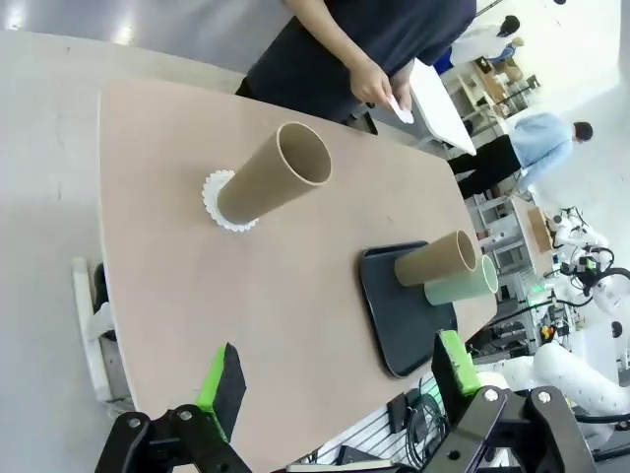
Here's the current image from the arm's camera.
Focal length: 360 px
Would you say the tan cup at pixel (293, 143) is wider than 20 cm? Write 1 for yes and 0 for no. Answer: 0
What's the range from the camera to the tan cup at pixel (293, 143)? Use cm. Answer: 44.7 cm
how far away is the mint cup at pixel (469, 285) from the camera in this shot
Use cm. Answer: 72.2 cm
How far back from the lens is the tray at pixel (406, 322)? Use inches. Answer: 28.1 in
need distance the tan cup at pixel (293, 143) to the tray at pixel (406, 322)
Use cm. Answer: 45.6 cm
